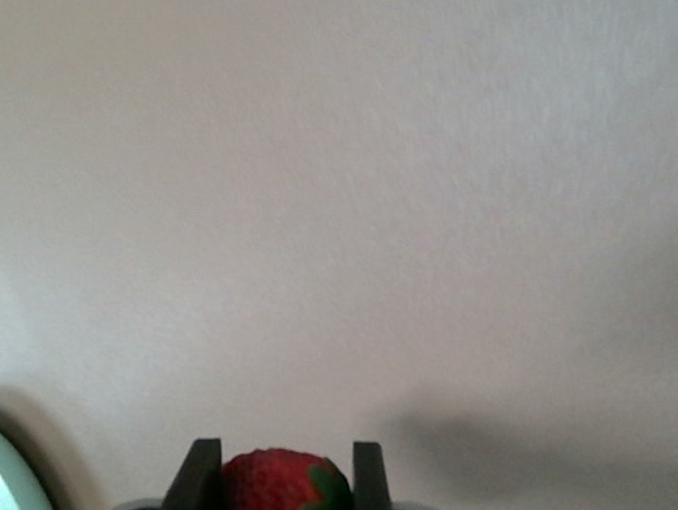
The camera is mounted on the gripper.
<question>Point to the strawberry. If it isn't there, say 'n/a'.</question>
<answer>(279, 507)</answer>
